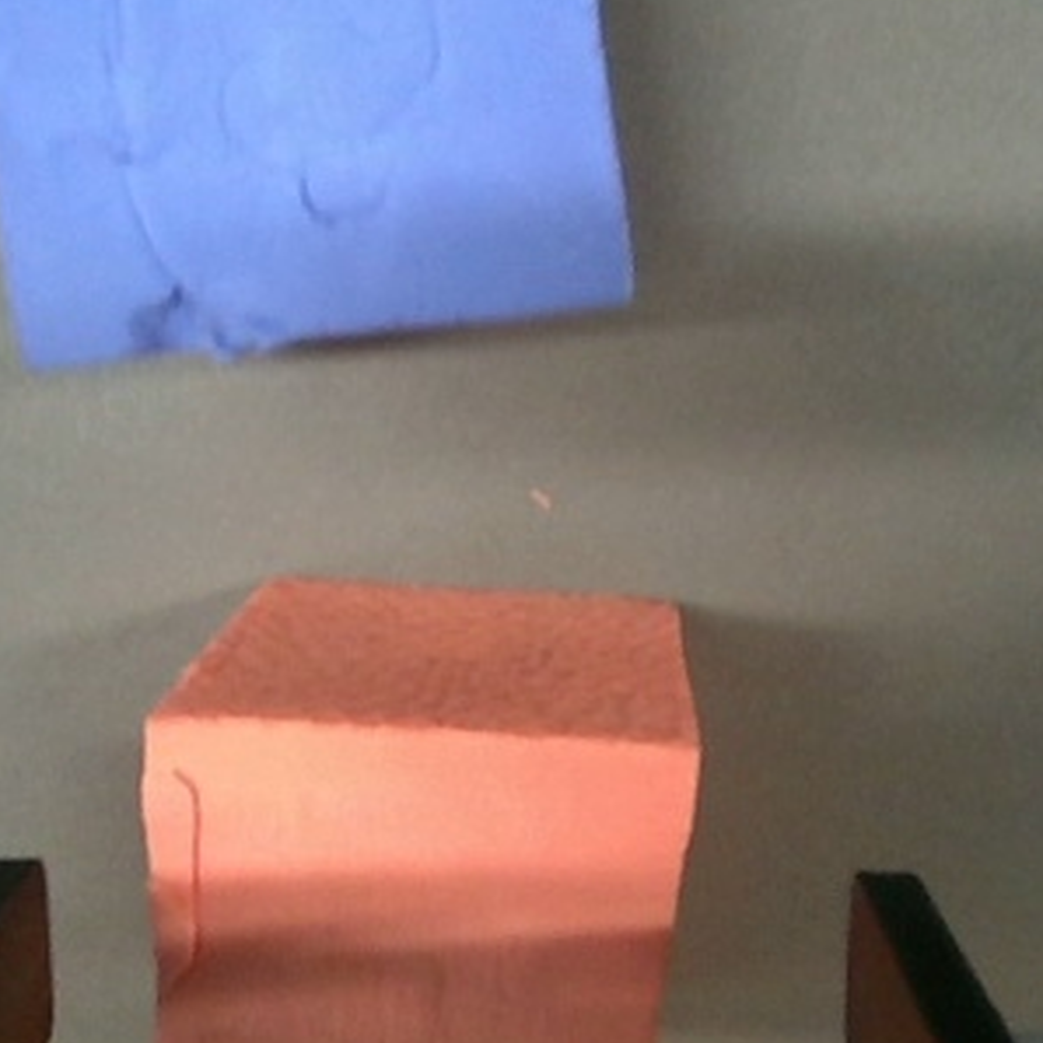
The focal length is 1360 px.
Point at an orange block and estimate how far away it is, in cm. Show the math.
Location: (421, 796)
Edges: (156, 918), (671, 927)
Apparent size = sqrt((671 - 156)**2 + (927 - 918)**2) = 515 px
Actual size ~ 5.4 cm
Distance = focal length * actual size / apparent size = 1360 * 5.4 / 515 = 14.3 cm
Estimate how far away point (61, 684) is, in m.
0.202
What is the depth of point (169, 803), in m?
0.141
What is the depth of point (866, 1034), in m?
0.143
